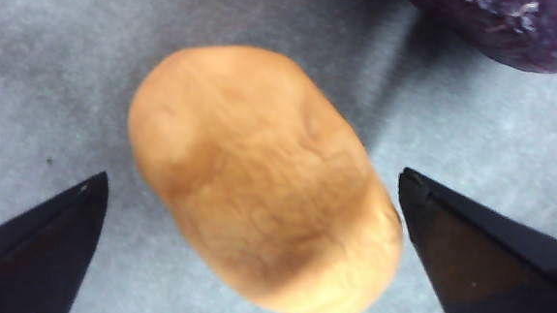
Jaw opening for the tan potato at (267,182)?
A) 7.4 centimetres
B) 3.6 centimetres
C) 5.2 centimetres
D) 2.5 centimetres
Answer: C) 5.2 centimetres
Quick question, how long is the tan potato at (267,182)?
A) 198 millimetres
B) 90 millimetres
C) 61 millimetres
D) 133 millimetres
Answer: B) 90 millimetres
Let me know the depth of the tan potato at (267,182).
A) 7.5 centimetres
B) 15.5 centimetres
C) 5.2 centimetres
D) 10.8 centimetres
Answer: D) 10.8 centimetres
